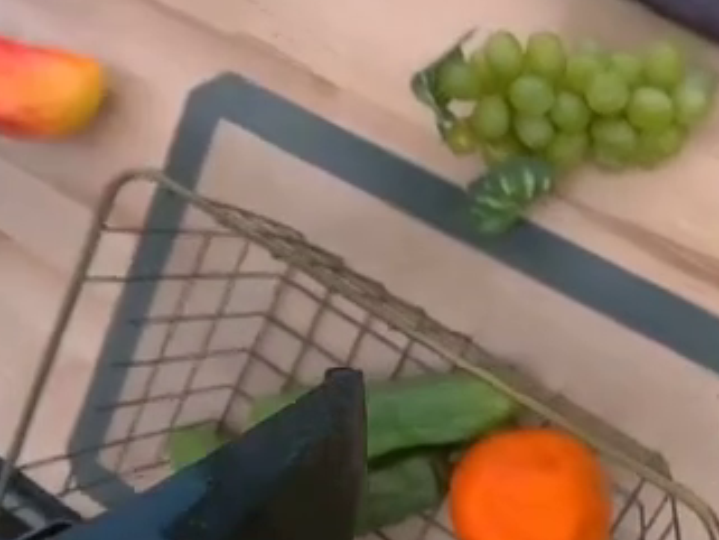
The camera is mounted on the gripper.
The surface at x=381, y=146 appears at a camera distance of 40.3 centimetres.
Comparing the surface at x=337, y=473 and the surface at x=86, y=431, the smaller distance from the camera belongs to the surface at x=337, y=473.
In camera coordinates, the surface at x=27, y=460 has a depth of 54.8 centimetres.
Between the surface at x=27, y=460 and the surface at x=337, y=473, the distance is 52.0 centimetres.
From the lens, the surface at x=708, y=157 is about 32.3 centimetres away.
